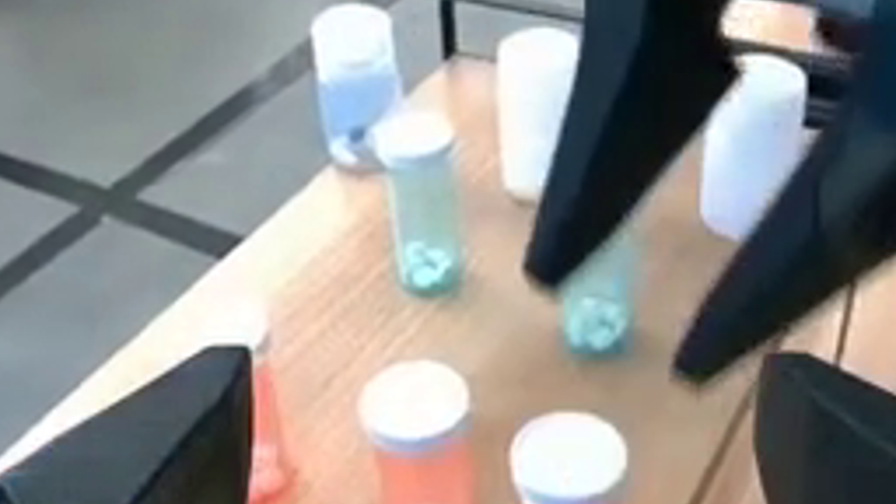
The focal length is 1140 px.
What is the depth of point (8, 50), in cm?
289.8
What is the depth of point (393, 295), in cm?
40.7
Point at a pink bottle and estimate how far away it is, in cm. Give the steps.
Pixel: (411, 407)
Edges: (383, 476), (473, 471)
Apparent size = sqrt((473 - 383)**2 + (476 - 471)**2) = 90 px
Physical size ~ 2.3 cm
Distance from the camera = focal length * physical size / apparent size = 1140 * 2.3 / 90 = 29.1 cm
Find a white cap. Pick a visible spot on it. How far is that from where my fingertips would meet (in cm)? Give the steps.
Where the fingertips would meet: pixel (528, 407), depth ~ 11.0 cm
White cap: pixel (568, 449), depth ~ 25.8 cm
Ahead = object depth - fingertip depth = 25.8 - 11.0 = 14.8 cm
Right of the fingertips ~ 2.3 cm
Down from the fingertips ~ 3.6 cm
Straight-line distance = sqrt(ahead**2 + right**2 + down**2) = sqrt(14.8**2 + 2.3**2 + 3.6**2) = 15.4 cm
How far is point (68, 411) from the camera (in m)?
0.377
